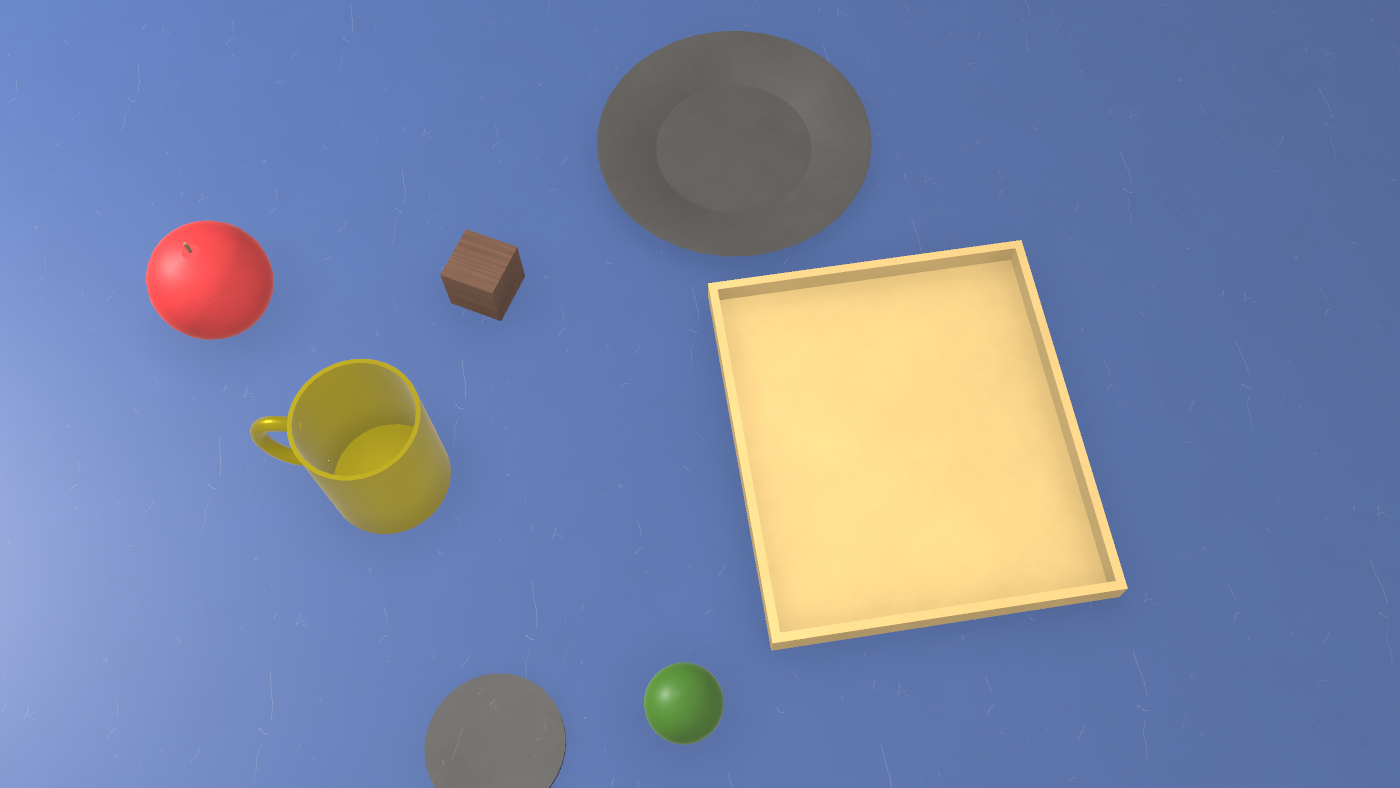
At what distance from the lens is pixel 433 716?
802mm

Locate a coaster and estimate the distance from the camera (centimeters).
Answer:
(495, 736), 79.6 centimeters

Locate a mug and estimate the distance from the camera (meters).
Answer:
(360,438), 0.884 meters

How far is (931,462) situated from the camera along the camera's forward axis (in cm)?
87.2

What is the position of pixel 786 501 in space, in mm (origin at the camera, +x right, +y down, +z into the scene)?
(59, 73, 861)

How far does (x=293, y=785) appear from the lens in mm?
789

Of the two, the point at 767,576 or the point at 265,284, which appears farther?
the point at 265,284

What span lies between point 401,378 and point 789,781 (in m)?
0.348

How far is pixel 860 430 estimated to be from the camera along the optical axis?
2.897ft

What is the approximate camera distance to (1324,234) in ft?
3.116

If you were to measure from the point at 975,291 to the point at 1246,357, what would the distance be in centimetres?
19.6

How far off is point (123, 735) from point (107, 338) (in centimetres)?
29.1

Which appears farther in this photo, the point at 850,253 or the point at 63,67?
the point at 63,67

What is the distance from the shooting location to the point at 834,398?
0.894m

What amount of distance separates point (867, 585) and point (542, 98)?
465 millimetres

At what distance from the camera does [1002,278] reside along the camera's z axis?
93.3 centimetres

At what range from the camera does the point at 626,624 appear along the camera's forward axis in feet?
2.722

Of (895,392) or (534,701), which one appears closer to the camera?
(534,701)

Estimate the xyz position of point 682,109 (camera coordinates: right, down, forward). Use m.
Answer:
(-0.014, -0.224, 1.000)
